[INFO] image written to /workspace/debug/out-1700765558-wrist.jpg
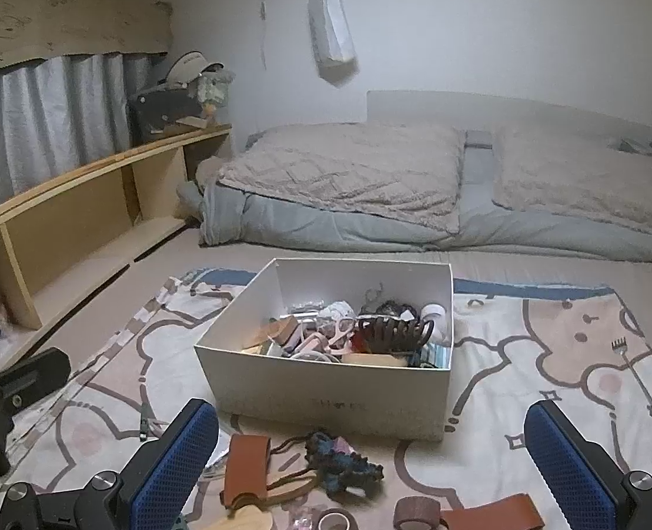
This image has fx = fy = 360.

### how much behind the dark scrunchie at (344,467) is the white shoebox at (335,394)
about 6.1 cm

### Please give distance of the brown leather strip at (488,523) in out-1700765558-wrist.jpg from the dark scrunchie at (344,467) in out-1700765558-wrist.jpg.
about 15.7 cm

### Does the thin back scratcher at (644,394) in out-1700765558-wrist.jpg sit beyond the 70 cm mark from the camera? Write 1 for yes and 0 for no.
0

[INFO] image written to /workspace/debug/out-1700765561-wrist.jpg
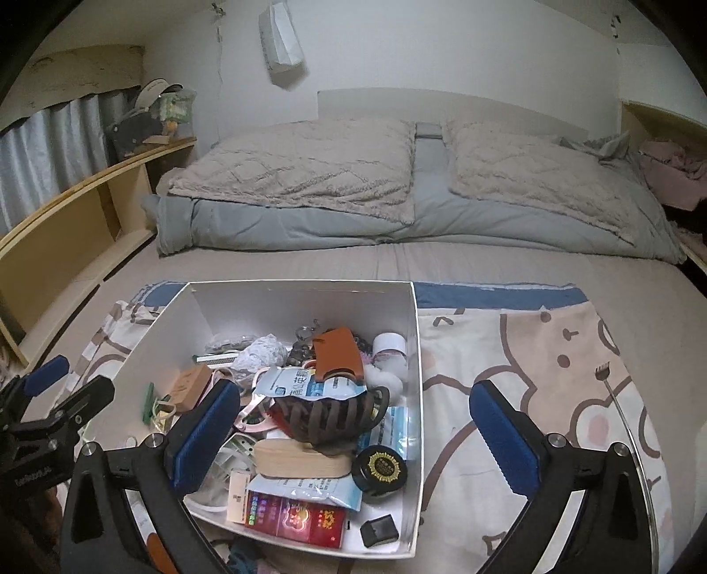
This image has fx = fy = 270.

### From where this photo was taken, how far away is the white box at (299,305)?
about 33.5 cm

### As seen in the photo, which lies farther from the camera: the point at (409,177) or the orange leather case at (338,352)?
the point at (409,177)

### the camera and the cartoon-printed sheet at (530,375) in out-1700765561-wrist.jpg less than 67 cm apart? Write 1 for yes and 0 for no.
1

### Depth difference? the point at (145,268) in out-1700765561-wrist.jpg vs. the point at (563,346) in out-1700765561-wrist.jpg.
about 27.7 cm

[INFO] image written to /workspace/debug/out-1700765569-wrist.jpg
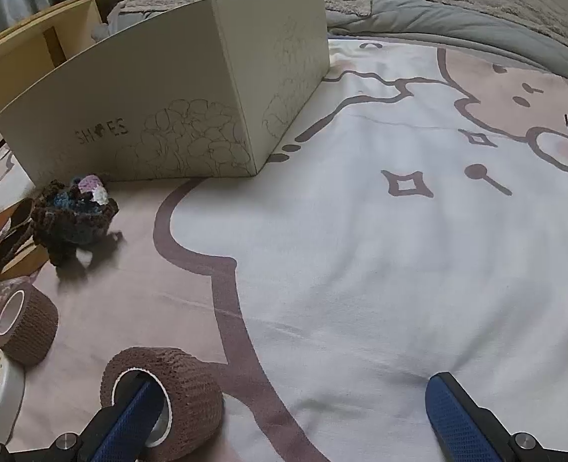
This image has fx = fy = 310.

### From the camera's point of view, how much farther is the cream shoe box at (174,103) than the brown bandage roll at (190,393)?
about 8.7 cm

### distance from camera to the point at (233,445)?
about 8.6 cm

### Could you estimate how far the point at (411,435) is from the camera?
about 7.9 cm

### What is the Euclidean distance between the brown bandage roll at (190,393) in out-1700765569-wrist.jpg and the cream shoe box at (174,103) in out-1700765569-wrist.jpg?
about 16.0 cm

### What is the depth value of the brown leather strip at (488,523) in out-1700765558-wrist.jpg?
about 25.3 cm

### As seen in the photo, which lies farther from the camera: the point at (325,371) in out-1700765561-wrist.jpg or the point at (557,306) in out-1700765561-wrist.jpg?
the point at (557,306) in out-1700765561-wrist.jpg

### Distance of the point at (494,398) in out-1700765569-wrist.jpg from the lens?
about 8.0 cm

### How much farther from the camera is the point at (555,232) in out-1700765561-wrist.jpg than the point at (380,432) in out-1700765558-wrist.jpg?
18.1 cm

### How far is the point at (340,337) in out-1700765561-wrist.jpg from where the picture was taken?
about 30.6 cm

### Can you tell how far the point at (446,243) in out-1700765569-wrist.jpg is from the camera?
about 13.3 cm

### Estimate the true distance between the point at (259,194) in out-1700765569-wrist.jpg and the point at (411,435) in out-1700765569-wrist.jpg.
about 14.5 cm

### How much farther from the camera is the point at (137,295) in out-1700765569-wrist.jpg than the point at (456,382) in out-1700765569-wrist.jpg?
about 5.7 cm

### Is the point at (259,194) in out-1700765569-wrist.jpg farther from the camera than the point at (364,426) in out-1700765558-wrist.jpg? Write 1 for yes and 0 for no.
0

